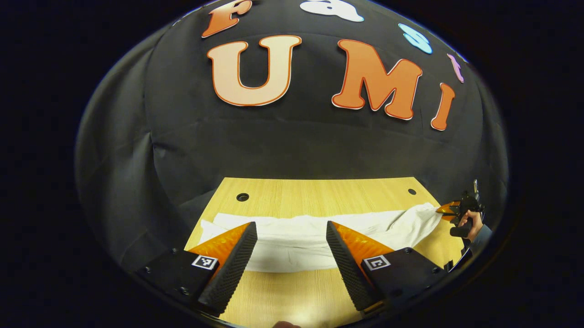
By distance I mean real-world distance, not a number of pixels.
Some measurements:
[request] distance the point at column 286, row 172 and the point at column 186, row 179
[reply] 0.521 meters
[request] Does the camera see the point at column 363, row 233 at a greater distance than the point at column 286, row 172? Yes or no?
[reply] no
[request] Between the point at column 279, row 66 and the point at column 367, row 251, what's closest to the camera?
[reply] the point at column 367, row 251
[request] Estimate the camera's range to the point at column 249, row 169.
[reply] 0.701 meters
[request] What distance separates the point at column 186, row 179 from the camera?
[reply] 0.603 meters
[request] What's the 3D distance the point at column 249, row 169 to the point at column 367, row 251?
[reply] 0.675 meters
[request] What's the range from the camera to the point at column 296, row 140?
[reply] 0.574 meters
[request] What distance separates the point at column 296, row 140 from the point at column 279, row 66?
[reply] 0.329 meters
